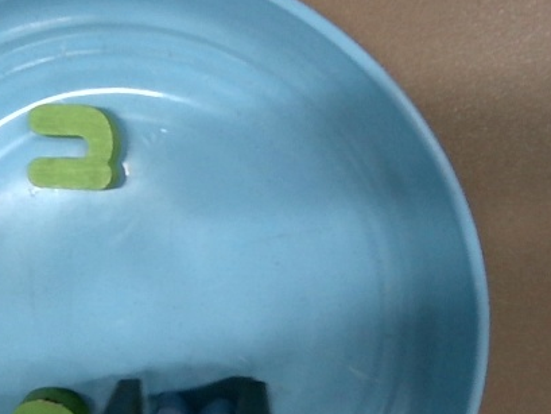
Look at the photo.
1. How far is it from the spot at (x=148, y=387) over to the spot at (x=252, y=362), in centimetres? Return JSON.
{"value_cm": 3.4}
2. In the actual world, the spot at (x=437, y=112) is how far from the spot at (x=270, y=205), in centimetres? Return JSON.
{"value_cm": 5.5}
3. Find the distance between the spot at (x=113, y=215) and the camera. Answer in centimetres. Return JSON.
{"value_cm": 15.1}
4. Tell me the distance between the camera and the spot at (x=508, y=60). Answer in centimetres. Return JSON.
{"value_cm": 15.5}
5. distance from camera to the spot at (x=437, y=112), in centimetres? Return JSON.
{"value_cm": 15.6}
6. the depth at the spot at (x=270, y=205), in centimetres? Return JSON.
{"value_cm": 15.2}
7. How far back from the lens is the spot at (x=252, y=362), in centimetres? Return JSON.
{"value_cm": 15.8}
